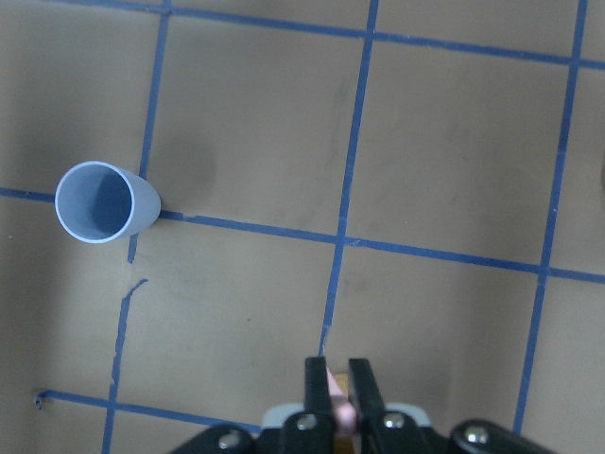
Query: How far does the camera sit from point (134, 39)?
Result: 51.8 cm
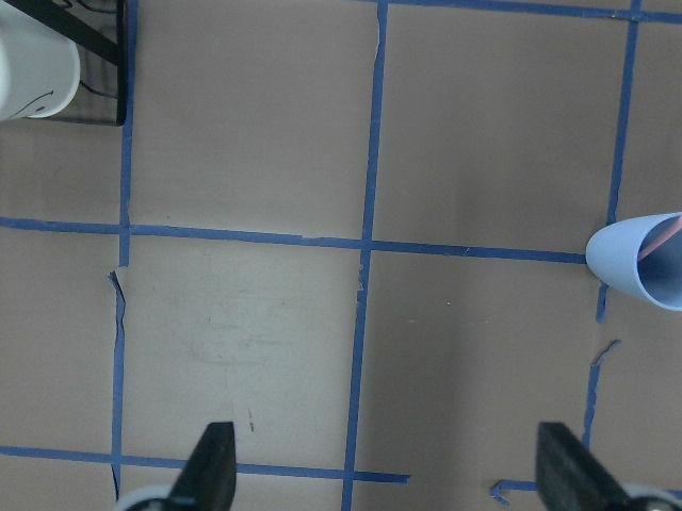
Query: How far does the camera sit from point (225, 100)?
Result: 47.9 cm
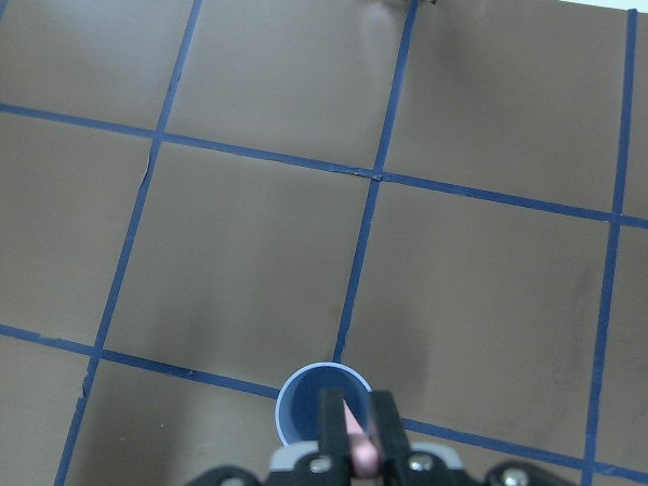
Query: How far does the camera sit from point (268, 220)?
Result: 52.2 cm
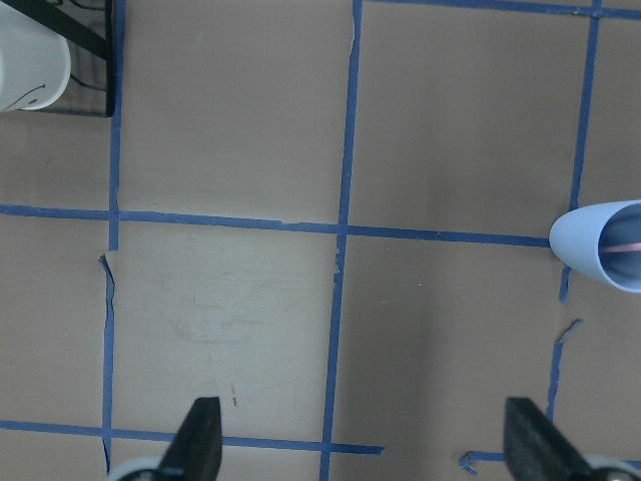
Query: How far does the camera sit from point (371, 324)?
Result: 49.4 cm
